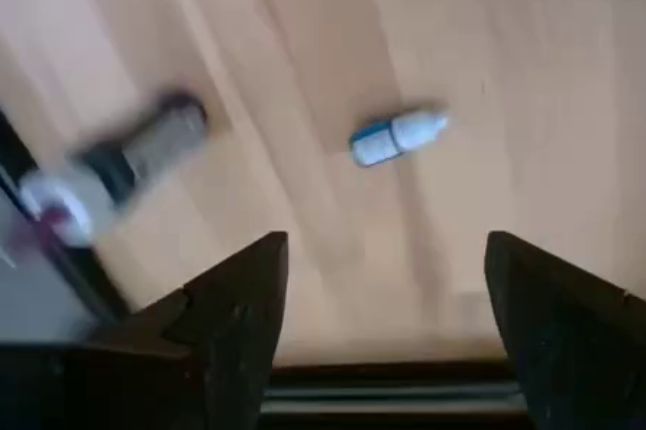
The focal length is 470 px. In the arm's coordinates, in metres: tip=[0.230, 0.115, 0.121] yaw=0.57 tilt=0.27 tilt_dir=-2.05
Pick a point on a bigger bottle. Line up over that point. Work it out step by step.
Bigger bottle: at (118, 173)
Where the gripper would land: (433, 89)
Error right in the image ≈ -0.122 m
Error up in the image ≈ -0.022 m
Image right, in the arm's axes = (cos(yaw), sin(yaw)) = (cos(0.57), sin(0.57)) = (0.842, 0.540)
Image up, in the arm's axes = (-sin(yaw), cos(yaw)) = (-0.540, 0.842)
Move = error right × image right + error up × image up = -0.122 × (0.842, 0.540) + (-0.022) × (-0.540, 0.842) = (-0.091, -0.084) m
Target = tip + move = (0.230, 0.115) + (-0.091, -0.084) = (0.139, 0.031) m
Distance to move = √((-0.091)² + (-0.084)²) = 0.124 m
Lined up before moving (within 0.02 m)? 0.124 ≥ 0.02, so no
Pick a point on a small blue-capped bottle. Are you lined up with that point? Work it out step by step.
Small blue-capped bottle: at (399, 136)
Where the gripper would land: (433, 89)
Error right in the image ≈ -0.014 m
Error up in the image ≈ -0.020 m
Image right, in the arm's axes = (cos(yaw), sin(yaw)) = (cos(0.57), sin(0.57)) = (0.842, 0.540)
Image up, in the arm's axes = (-sin(yaw), cos(yaw)) = (-0.540, 0.842)
Move = error right × image right + error up × image up = -0.014 × (0.842, 0.540) + (-0.020) × (-0.540, 0.842) = (-0.001, -0.024) m
Target = tip + move = (0.230, 0.115) + (-0.001, -0.024) = (0.229, 0.091) m
Distance to move = √((-0.001)² + (-0.024)²) = 0.024 m
Lined up (within 0.02 m)? 0.024 ≥ 0.02, so no
